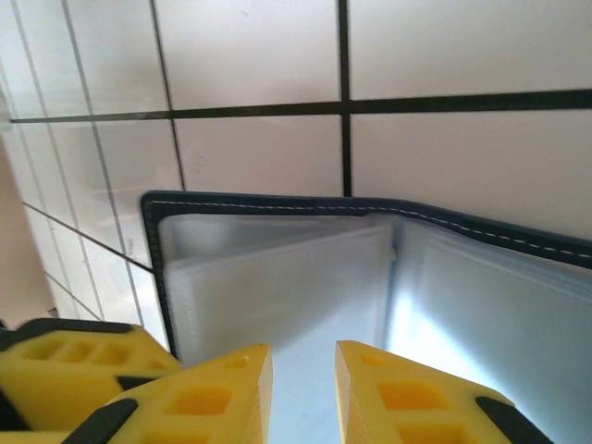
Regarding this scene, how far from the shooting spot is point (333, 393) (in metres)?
0.123

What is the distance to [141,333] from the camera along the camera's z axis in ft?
0.401

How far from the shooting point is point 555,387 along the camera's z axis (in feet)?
0.288

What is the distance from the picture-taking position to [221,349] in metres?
0.100

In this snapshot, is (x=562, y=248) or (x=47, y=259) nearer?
(x=562, y=248)

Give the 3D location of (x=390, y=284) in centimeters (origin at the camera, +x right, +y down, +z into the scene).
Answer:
(3.0, 1.8, 11.4)

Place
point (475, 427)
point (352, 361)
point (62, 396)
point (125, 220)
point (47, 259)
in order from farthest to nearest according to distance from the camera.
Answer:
1. point (47, 259)
2. point (125, 220)
3. point (62, 396)
4. point (352, 361)
5. point (475, 427)

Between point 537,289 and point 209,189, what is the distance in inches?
5.21

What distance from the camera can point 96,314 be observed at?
381mm

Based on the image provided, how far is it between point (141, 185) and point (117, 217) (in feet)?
0.199

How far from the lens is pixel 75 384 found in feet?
0.339

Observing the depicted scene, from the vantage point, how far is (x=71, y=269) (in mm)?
397

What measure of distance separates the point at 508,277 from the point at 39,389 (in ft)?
0.435

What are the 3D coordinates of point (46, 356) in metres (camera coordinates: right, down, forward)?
(-0.078, 0.041, 0.114)

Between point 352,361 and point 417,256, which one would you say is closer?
point 352,361

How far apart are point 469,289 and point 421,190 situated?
30 millimetres

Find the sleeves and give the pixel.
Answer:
(277, 296)

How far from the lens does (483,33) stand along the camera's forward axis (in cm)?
8.0
